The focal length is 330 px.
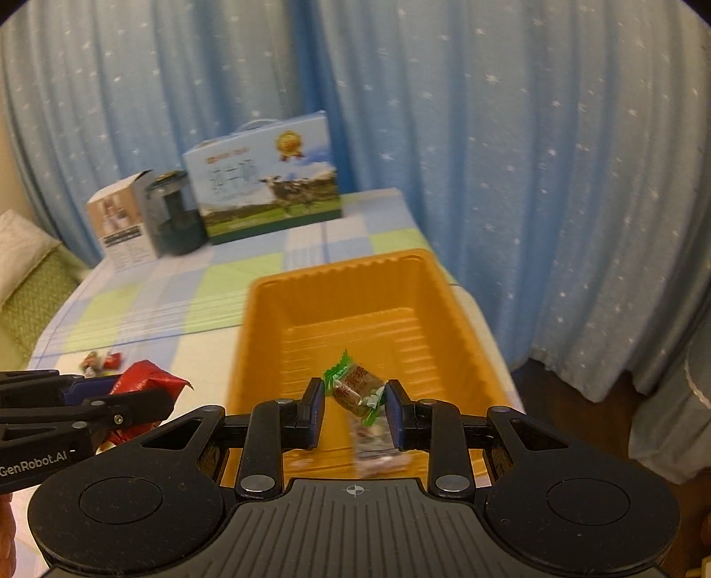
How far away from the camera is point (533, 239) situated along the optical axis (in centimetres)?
79.4

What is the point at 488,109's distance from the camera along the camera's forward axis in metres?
0.59

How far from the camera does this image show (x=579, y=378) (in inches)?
39.21

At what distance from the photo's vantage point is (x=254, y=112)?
24.94 inches

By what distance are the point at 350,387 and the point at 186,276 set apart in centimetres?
51.9

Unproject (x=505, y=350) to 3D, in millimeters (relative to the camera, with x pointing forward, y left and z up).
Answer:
(1037, -508, -142)

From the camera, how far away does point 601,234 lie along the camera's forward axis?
0.73 meters

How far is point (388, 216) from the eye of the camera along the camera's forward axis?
0.61 metres

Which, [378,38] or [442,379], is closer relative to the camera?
[442,379]

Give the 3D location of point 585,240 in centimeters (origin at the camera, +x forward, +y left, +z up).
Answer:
(77.4, -65.8, 19.1)

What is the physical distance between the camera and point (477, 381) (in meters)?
0.25

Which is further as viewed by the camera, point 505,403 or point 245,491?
point 505,403

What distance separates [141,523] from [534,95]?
32.90 inches

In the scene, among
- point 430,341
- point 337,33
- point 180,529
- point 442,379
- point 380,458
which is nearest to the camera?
point 180,529

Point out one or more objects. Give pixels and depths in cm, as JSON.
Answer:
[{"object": "small carton", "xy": [118, 218], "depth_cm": 56.4}, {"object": "green-ended candy", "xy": [356, 387], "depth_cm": 14.1}, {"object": "orange tray", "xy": [267, 311], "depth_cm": 38.0}]

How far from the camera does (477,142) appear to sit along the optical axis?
0.66m

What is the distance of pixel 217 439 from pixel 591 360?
1.21 metres

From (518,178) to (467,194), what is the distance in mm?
136
